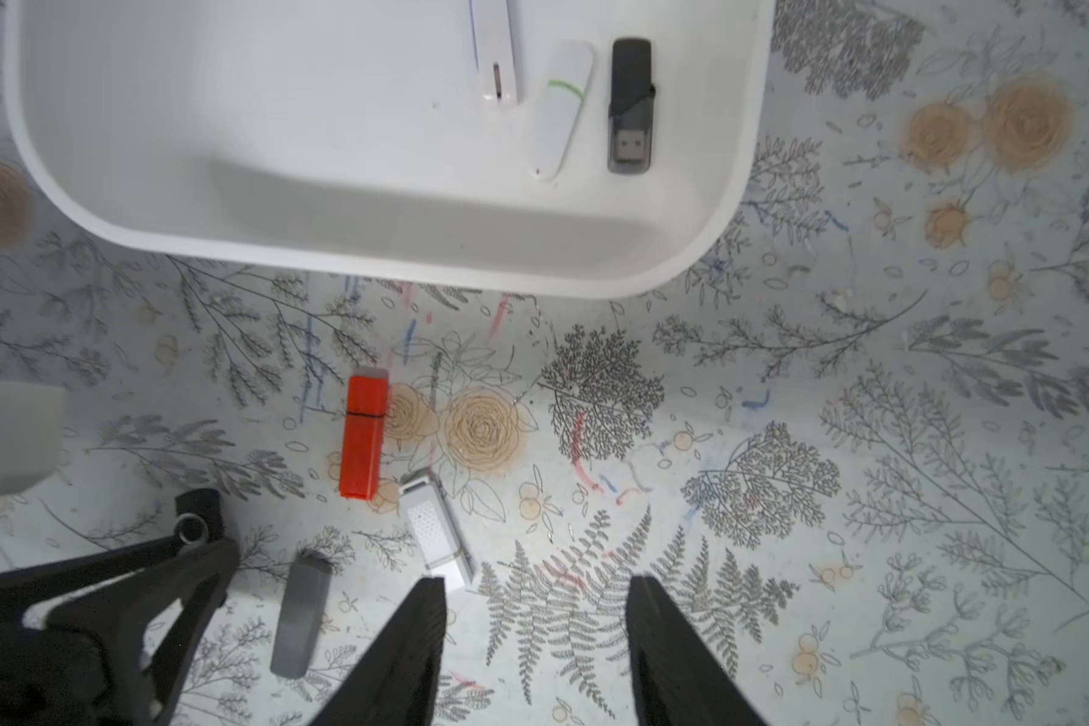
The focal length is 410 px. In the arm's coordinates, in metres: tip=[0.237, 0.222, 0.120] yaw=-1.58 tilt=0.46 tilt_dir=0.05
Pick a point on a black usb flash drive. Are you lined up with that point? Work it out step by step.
Black usb flash drive: pixel (632, 89)
Where the gripper would land: (544, 473)
Gap right in the picture ≈ 0.038 m
Gap up in the picture ≈ 0.165 m
Picture right, in the arm's axes = (cos(yaw), sin(yaw)) = (cos(-1.58), sin(-1.58)) = (-0.009, -1.000)
Picture up, in the arm's axes = (-sin(yaw), cos(yaw)) = (1.000, -0.009)
Move = gap right × picture right + gap up × picture up = 0.038 × (-0.009, -1.000) + 0.165 × (1.000, -0.009) = (0.165, -0.039) m
Target = tip + move = (0.237, 0.222) + (0.165, -0.039) = (0.402, 0.183) m
Length of the move = √(0.165² + (-0.039)²) = 0.170 m
Lined up (within 0.02 m)? 0.170 ≥ 0.02, so no
